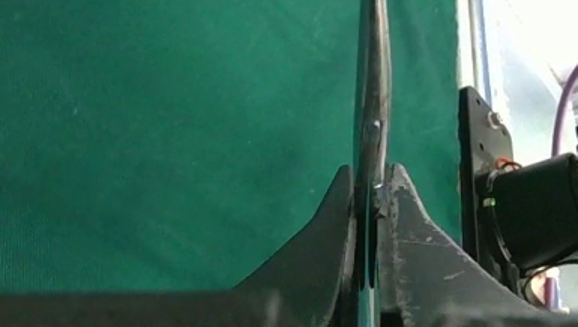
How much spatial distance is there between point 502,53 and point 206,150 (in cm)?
40.2

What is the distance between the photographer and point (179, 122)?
22.4cm

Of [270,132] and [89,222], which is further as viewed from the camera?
[270,132]

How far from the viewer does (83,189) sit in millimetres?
189

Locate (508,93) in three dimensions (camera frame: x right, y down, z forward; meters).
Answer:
(0.187, -0.059, 0.532)

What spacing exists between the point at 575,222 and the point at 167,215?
0.796 feet

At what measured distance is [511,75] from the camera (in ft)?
1.823

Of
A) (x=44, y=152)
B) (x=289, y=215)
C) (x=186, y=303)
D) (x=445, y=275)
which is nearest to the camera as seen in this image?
(x=186, y=303)

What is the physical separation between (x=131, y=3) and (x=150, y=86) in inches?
1.17

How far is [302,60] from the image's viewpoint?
0.970 ft

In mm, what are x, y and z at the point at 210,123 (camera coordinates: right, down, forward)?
(-27, -15, 237)

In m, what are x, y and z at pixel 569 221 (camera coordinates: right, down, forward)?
(0.157, 0.033, 0.352)

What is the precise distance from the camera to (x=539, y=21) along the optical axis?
668mm

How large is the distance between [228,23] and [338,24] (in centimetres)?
8.9

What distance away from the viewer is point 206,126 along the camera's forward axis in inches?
9.23

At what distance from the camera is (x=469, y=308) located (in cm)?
7.4

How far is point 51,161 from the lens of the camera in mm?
184

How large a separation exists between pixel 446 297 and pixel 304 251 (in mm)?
26

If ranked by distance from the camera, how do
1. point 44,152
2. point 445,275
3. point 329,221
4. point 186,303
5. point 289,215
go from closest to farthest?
point 186,303 → point 445,275 → point 329,221 → point 44,152 → point 289,215

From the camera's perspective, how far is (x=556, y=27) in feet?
2.200

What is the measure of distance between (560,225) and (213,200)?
0.723 feet

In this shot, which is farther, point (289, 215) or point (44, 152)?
point (289, 215)

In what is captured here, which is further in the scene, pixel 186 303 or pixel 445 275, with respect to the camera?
pixel 445 275
